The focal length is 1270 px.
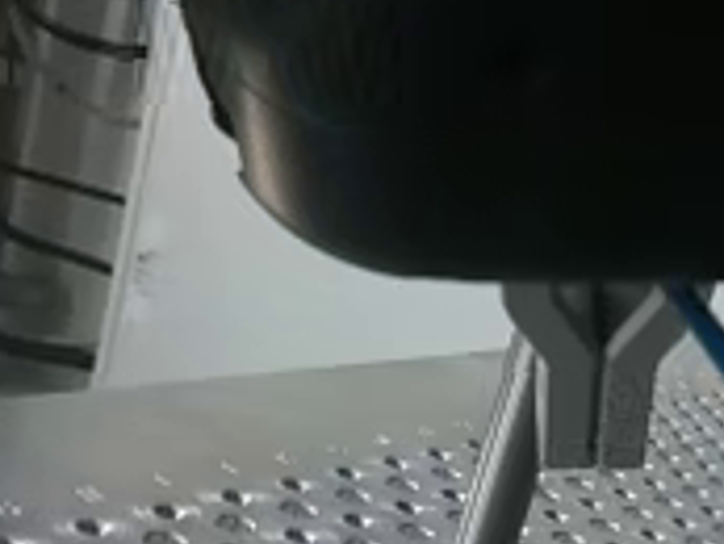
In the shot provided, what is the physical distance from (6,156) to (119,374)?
493 mm

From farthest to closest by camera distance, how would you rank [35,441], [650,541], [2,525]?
1. [650,541]
2. [35,441]
3. [2,525]

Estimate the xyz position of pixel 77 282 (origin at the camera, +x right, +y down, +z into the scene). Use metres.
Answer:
(-0.445, 0.019, 2.074)

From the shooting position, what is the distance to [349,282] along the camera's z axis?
1.469 metres

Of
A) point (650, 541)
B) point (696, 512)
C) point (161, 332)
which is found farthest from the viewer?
point (161, 332)

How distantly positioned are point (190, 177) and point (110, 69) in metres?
0.456

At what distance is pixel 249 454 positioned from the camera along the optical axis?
0.318m

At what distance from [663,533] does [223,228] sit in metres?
1.287

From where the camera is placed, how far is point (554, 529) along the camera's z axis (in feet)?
1.045

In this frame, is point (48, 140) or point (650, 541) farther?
point (48, 140)

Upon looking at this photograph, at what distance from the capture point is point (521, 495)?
22.8cm

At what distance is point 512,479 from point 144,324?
1498 mm

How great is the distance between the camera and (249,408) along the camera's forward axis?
0.349 meters

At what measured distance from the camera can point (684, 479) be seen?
38.8 centimetres

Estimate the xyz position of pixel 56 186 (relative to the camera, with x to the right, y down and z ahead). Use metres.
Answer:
(-0.470, -0.130, 2.062)

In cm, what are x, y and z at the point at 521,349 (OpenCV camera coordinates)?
(2.9, 1.4, 22.7)

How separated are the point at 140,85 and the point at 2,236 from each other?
0.336m

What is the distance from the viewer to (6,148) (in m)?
2.042

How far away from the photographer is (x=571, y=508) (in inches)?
13.29

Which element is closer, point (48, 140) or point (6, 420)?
point (6, 420)

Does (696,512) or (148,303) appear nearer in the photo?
(696,512)

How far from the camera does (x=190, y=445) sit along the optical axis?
31.4 cm

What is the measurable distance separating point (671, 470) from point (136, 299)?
136.6cm
